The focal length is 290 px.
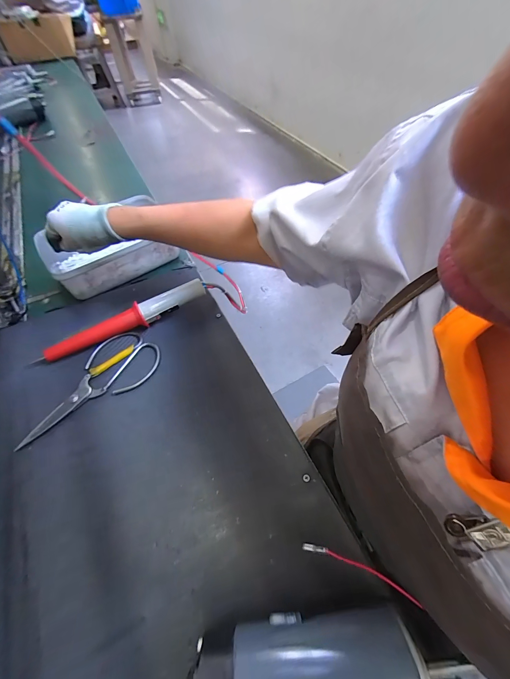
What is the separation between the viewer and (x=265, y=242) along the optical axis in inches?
14.01

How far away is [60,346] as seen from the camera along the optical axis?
42.7cm

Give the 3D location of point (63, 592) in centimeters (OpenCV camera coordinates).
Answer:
(-18.5, 24.4, 28.1)

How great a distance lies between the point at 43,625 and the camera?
26.7 centimetres

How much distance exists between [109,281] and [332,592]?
532mm

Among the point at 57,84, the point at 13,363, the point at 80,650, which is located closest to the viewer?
the point at 80,650

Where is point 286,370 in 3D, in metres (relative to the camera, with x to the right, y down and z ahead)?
(0.139, 0.137, 1.281)

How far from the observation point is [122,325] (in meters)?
0.453

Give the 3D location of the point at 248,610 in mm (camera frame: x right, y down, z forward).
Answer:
(-6, 245, 263)

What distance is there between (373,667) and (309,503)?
12.5 centimetres

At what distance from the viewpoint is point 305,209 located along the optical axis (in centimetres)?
29.3

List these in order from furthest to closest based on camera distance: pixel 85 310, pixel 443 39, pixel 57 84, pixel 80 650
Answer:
pixel 57 84
pixel 443 39
pixel 85 310
pixel 80 650

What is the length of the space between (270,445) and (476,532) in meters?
0.233

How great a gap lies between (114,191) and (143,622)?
1496mm

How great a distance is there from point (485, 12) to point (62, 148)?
1.884 metres

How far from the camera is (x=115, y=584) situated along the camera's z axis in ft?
0.940

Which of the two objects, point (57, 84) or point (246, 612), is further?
point (57, 84)

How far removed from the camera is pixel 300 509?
319 millimetres

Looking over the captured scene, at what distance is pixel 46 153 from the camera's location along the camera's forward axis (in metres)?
1.062

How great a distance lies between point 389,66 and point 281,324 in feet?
4.350

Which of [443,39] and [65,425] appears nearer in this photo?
[65,425]

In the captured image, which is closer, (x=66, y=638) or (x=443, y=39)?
(x=66, y=638)

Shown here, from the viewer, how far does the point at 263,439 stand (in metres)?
0.362
